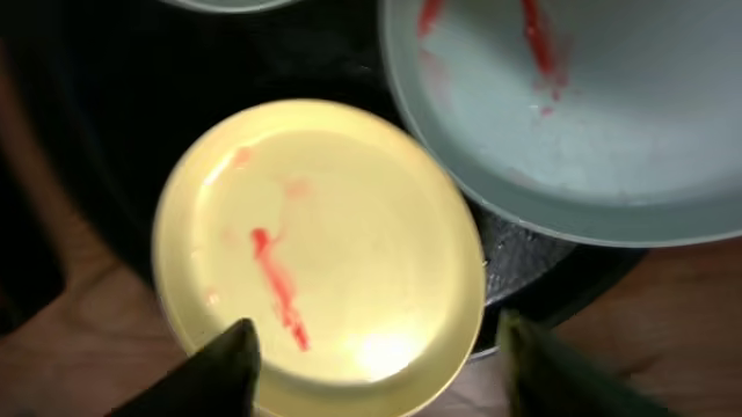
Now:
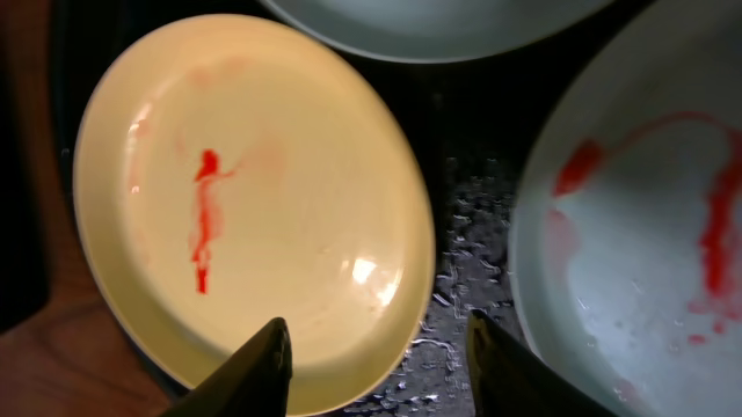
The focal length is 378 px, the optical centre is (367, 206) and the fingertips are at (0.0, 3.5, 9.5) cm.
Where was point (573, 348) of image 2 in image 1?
[469, 156]
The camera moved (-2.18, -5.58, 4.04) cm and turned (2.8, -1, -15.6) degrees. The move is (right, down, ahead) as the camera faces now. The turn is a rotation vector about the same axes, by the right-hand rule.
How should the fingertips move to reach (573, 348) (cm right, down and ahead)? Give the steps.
In image 1: (469, 156)
Lens distortion: small
Corrected for the turn = (469, 156) rotated by (-2.8, 1, 15.6) degrees = (483, 204)
Shift in y = 204 - 348 = -144 px
Pixels from centre = 204 - 206 = -2 px
Depth = (focal length * move down - pixels from centre * move ahead) / shift = (378 * (-5.58) - (-2) * 4.04) / (-144) = (-2109.24 - (-8.08)) / (-144) = -2101.16 / (-144) = 14.6 cm
Right of the camera = (x - centre x) * depth / focal length = (573 - 367) * 14.6 / 378 = 8.0 cm
Down from the camera = (y - centre y) * depth / focal length = (348 - 206) * 14.6 / 378 = 5.5 cm
Offset = (right, down, depth) - fingertips = (8.0, 5.5, 14.6) - (0.0, 3.5, 9.5) = (8.0, 2.0, 5.1) cm
Would the fingertips close on that exact spot? no
